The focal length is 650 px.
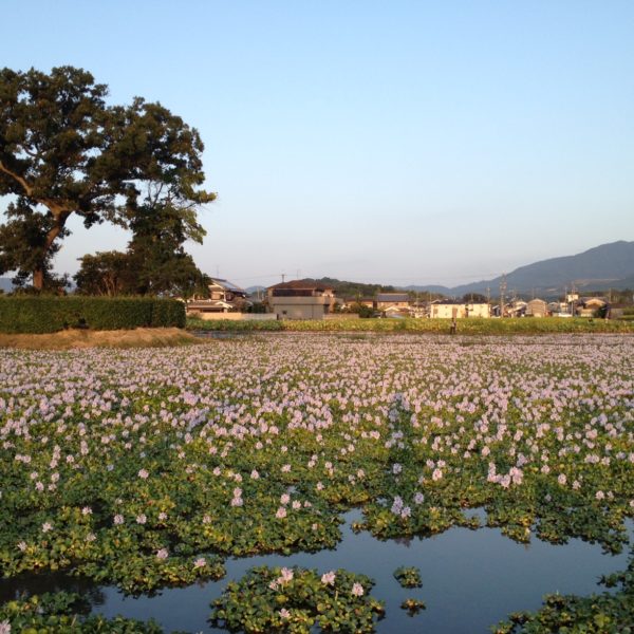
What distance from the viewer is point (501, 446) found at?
31.9 ft

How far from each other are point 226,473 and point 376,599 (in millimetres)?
3345

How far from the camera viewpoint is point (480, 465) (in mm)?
8695

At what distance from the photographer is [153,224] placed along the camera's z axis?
1731 inches

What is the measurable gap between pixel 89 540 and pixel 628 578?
15.3ft

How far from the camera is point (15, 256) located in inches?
1572

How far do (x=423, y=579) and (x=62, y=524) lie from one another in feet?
11.5

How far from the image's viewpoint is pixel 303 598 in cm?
494

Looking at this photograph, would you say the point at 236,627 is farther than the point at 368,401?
No

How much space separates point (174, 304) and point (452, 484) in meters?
29.0

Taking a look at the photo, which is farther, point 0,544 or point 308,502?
point 308,502

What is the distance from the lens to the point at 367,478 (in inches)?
319

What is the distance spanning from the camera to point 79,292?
49281 millimetres

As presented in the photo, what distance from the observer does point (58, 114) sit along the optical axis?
3859cm

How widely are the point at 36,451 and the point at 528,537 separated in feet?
21.8

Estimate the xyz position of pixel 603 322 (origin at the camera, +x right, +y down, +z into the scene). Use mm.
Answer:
(23428, 475, 52844)

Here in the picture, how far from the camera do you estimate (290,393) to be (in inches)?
552

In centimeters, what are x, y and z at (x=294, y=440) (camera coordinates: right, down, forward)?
(-35, 189, 993)

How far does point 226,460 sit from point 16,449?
3.11 meters

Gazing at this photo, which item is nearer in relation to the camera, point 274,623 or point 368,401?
point 274,623

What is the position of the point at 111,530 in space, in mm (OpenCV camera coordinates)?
(-1944, 2024, 6121)

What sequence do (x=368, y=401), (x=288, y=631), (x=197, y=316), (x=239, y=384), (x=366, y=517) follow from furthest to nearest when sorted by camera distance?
(x=197, y=316) → (x=239, y=384) → (x=368, y=401) → (x=366, y=517) → (x=288, y=631)

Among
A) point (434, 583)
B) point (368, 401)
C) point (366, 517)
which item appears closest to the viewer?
point (434, 583)
